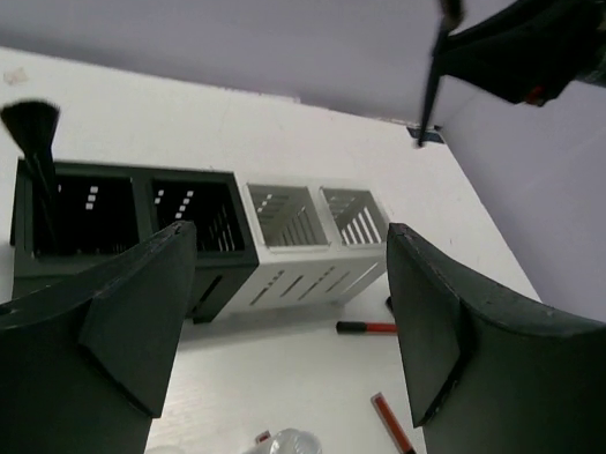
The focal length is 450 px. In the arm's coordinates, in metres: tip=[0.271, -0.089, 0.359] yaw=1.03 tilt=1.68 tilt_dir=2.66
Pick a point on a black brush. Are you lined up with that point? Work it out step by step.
Black brush: pixel (30, 121)
Where the gripper would land, going straight down: below the picture
Gap right in the picture ≈ -0.134 m
Gap up in the picture ≈ 0.171 m
Picture right, in the arm's axes = (cos(yaw), sin(yaw)) = (cos(1.03), sin(1.03)) = (0.515, 0.857)
Picture up, in the arm's axes = (-sin(yaw), cos(yaw)) = (-0.857, 0.515)
Move = gap right * picture right + gap up * picture up = -0.134 * (0.515, 0.857) + 0.171 * (-0.857, 0.515) = (-0.216, -0.027) m
New position = tip + move = (0.271, -0.089) + (-0.216, -0.027) = (0.055, -0.116) m
Distance to move = sqrt((-0.216)^2 + (-0.027)^2) = 0.218 m
Lined up (within 0.02 m)? 0.218 >= 0.02, so no
